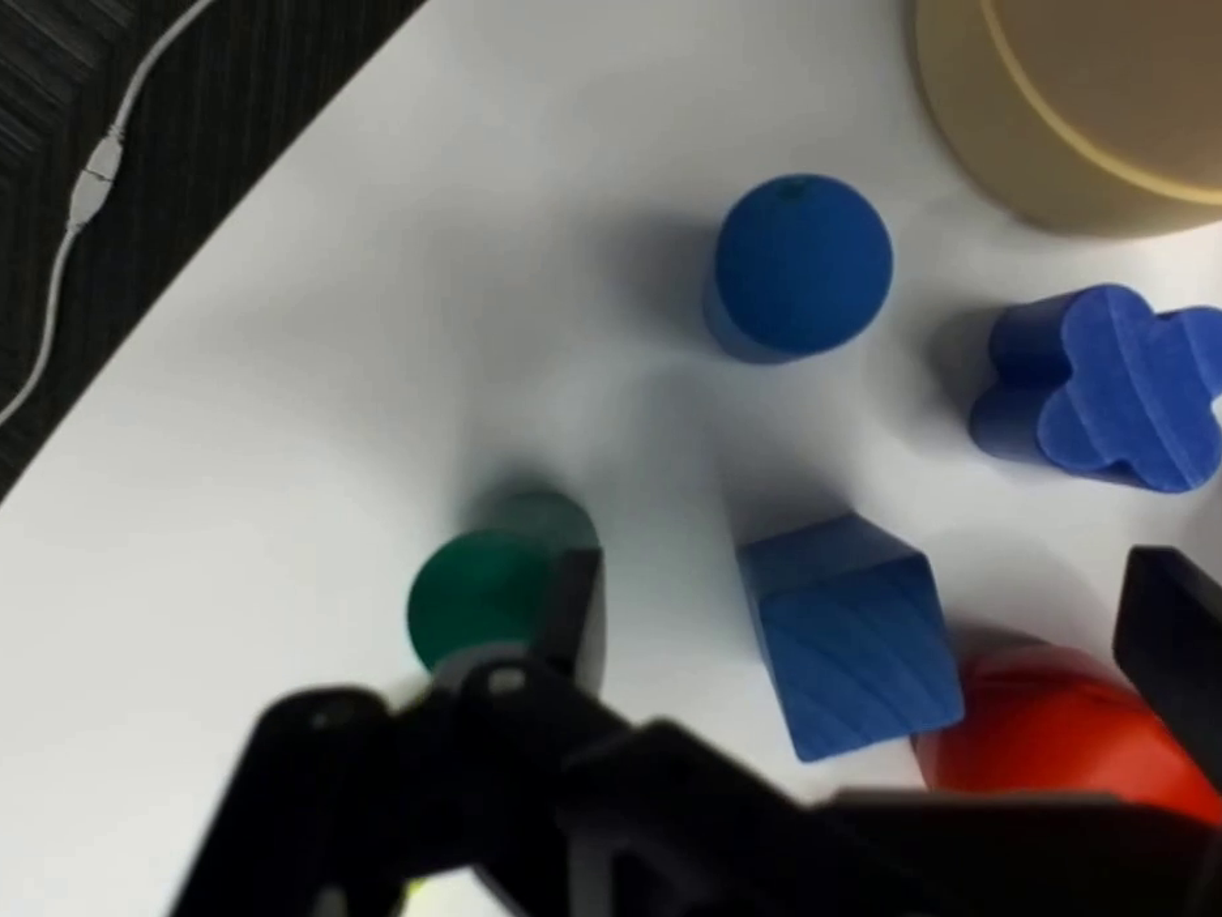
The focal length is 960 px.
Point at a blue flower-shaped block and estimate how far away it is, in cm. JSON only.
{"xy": [1141, 389], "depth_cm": 17.9}
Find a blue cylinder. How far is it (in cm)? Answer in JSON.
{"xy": [806, 268], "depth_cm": 15.5}
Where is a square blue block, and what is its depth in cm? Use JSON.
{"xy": [867, 666], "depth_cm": 16.3}
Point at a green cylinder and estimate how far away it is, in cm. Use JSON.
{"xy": [477, 602], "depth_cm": 16.2}
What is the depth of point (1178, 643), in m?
0.142
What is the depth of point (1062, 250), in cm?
21.7
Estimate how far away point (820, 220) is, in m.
0.154
